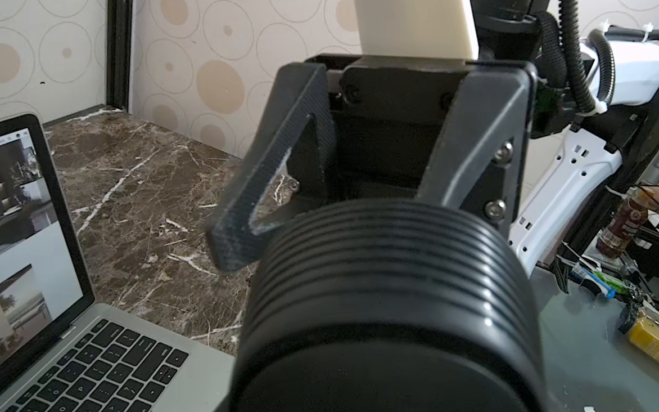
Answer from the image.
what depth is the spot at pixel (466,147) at about 4.0 inches
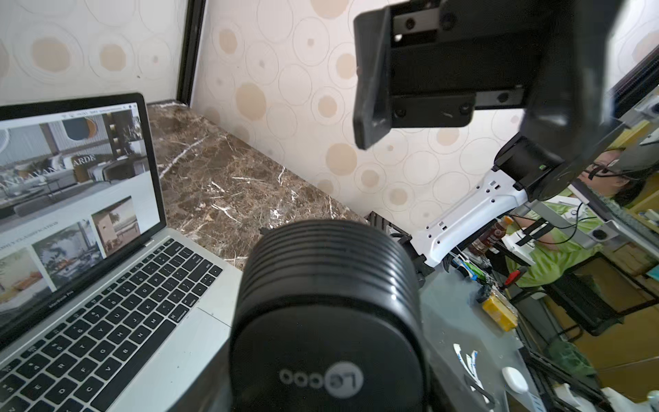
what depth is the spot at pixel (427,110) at about 6.1 inches
